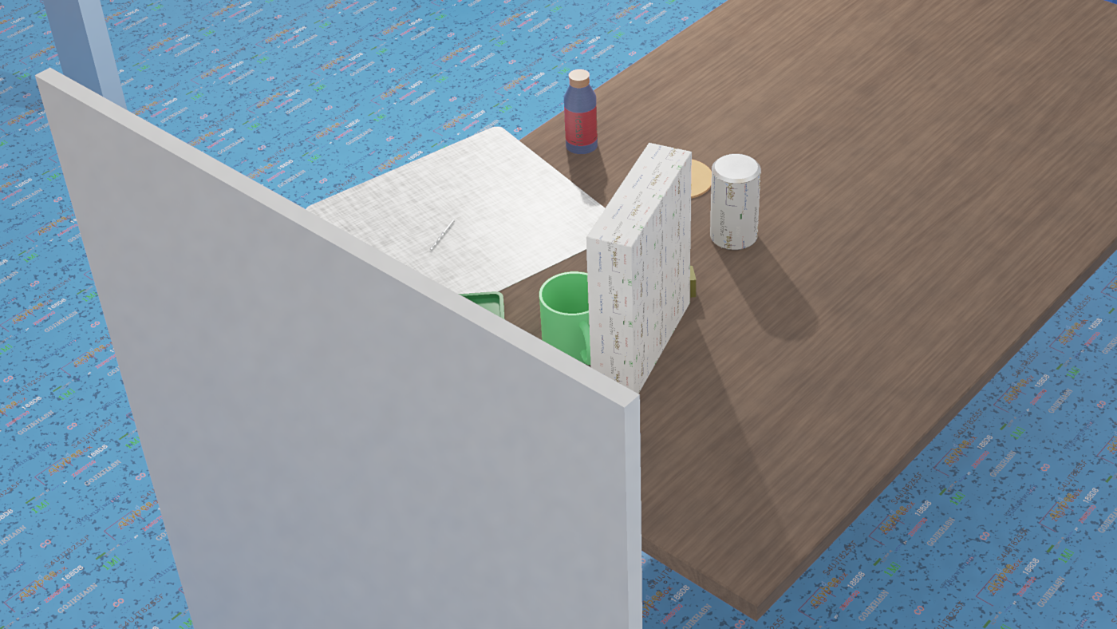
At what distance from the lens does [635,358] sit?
2037 millimetres

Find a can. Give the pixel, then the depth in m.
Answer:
(735,202), 2.240 m

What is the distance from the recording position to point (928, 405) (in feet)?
6.72

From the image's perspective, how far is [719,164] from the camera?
88.43 inches

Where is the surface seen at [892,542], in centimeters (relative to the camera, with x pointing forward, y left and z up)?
(270.7, -54.6, -37.2)

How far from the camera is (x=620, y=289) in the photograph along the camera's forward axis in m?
1.96

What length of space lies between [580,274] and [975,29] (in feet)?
3.16

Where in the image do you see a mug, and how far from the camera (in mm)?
[562,325], 2090 mm

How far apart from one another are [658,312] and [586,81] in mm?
485

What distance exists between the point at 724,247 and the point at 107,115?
902mm

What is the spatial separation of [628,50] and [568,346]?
6.246 feet

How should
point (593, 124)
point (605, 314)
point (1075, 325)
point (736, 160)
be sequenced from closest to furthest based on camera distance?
point (605, 314), point (736, 160), point (593, 124), point (1075, 325)

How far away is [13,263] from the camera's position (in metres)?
3.37

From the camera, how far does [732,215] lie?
2256 millimetres

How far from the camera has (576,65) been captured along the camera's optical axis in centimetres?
384.9

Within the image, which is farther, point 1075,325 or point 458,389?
point 1075,325

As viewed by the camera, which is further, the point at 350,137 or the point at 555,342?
the point at 350,137

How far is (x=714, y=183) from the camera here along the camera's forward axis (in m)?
2.24

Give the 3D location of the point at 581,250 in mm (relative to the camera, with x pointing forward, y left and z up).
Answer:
(2312, -32, 90)
